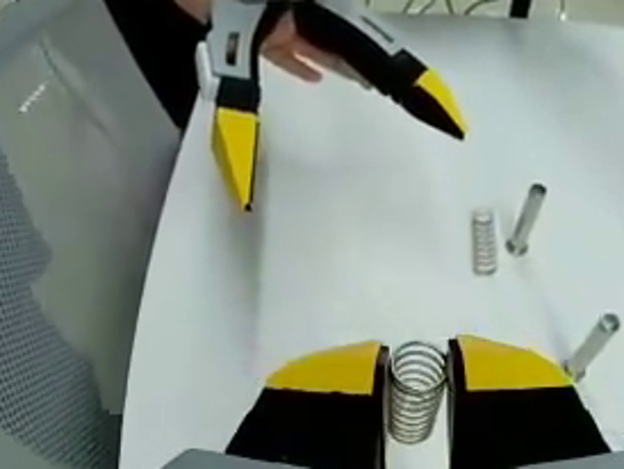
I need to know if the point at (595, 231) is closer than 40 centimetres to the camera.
yes
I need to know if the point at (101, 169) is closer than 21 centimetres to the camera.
no
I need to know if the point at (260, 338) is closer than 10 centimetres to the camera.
no
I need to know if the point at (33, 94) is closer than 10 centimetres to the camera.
no
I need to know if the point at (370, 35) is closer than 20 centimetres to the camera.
no
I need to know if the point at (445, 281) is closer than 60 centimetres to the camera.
yes
